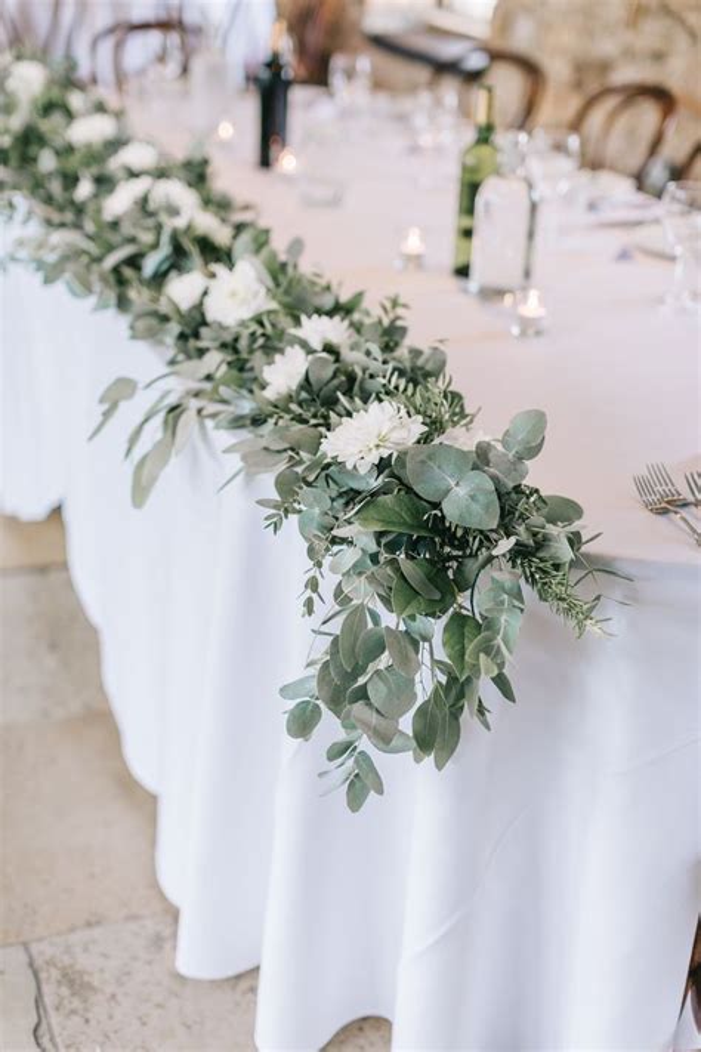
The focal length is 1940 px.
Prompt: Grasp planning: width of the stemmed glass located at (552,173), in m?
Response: 0.09 m

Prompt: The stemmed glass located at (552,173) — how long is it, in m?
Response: 0.21 m

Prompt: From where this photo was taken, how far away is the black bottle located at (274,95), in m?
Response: 3.79 m

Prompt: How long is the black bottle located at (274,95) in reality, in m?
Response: 0.29 m

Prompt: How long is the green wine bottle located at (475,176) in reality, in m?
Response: 0.31 m

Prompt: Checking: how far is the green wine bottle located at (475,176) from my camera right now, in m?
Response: 3.13 m

